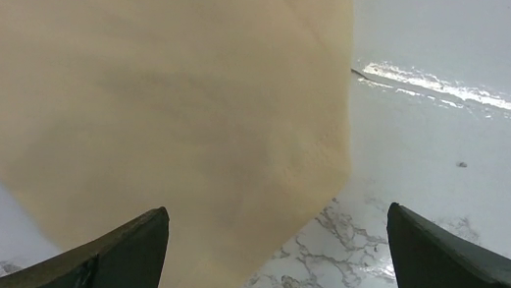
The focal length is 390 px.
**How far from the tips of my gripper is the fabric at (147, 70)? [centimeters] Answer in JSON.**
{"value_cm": 9.6}

